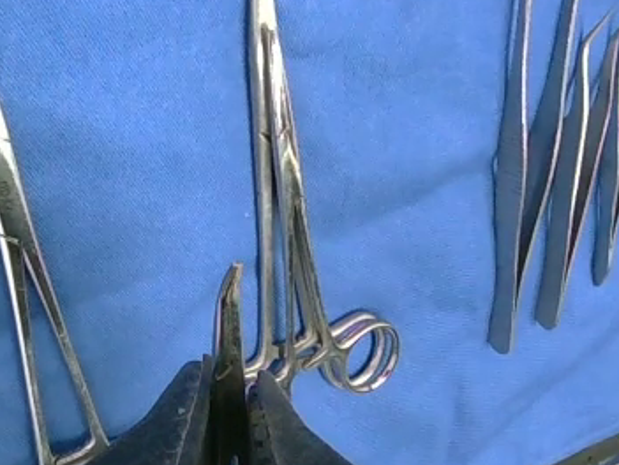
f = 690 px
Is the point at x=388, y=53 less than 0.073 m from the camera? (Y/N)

N

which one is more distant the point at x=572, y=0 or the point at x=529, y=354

the point at x=529, y=354

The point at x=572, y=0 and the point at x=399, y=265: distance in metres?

about 0.087 m

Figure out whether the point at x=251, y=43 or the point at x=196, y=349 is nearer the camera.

the point at x=251, y=43

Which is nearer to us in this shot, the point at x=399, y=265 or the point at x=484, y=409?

the point at x=399, y=265

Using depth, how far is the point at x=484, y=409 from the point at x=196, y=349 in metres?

about 0.143 m

